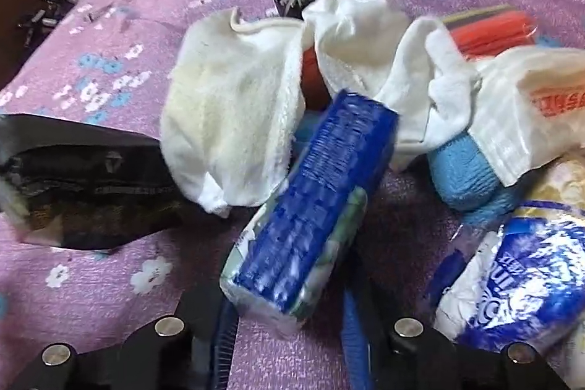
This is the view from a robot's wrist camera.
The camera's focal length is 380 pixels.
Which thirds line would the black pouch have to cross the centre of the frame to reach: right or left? right
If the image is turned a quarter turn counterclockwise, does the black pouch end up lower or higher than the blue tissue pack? lower
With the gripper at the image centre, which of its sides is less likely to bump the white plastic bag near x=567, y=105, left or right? left
